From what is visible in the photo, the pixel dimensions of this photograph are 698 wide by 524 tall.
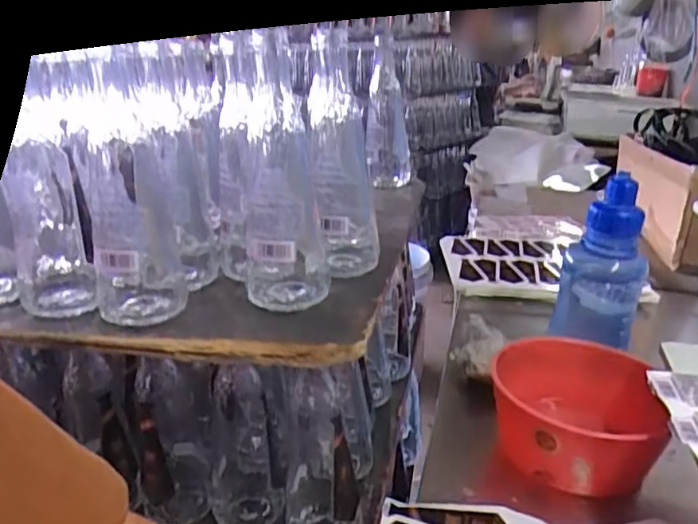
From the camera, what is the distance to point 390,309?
0.901 m

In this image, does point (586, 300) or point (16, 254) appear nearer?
point (16, 254)

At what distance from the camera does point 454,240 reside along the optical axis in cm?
117.1

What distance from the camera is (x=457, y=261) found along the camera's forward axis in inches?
42.35

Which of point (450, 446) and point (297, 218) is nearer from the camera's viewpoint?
point (297, 218)

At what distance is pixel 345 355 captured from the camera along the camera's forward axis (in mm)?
434

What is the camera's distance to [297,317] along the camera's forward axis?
0.488 metres

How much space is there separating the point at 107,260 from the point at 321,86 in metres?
0.223

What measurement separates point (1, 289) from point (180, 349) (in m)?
0.190

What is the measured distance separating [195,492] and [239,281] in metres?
0.238

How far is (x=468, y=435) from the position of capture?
722 mm

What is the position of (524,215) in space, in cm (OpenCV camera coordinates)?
(41.1, -10.9, 145.6)

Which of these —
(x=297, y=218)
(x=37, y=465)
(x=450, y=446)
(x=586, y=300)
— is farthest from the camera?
(x=586, y=300)

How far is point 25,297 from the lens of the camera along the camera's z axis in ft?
1.711

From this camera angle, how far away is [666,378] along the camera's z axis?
0.541m

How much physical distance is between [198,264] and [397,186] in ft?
1.248

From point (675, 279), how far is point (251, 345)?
99.0cm

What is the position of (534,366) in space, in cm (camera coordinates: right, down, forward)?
(19.9, 11.2, 66.8)

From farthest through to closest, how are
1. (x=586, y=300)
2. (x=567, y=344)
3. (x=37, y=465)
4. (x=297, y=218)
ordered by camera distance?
1. (x=586, y=300)
2. (x=567, y=344)
3. (x=297, y=218)
4. (x=37, y=465)

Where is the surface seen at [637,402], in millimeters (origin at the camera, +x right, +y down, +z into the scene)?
(302, 147, 651)

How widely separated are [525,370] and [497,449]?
0.388 ft

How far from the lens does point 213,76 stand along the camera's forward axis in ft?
1.783

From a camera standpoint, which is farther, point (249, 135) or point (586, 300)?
point (586, 300)
